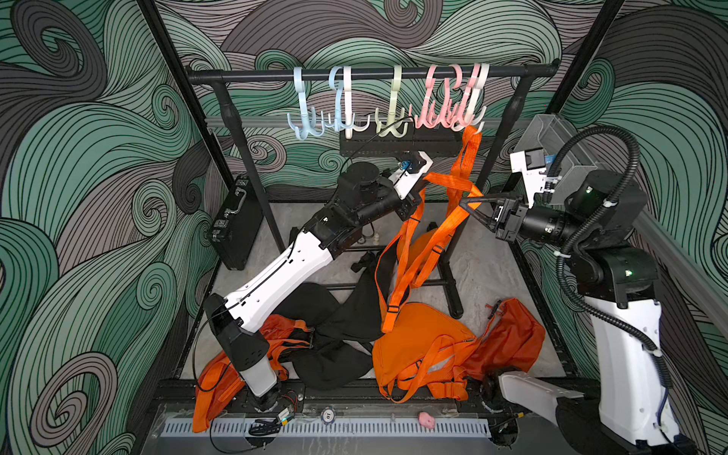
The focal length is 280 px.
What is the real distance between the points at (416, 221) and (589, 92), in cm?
66.8
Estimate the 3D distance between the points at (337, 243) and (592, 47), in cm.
93.7
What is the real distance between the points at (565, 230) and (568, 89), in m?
0.723
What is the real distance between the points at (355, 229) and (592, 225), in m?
0.341
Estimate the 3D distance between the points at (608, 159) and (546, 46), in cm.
37.4
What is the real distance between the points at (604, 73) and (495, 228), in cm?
68.4
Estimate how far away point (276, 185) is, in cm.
121.1
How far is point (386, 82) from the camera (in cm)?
88.9
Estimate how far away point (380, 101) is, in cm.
93.5
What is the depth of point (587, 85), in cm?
81.9
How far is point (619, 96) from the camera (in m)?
0.722
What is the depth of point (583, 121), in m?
0.837
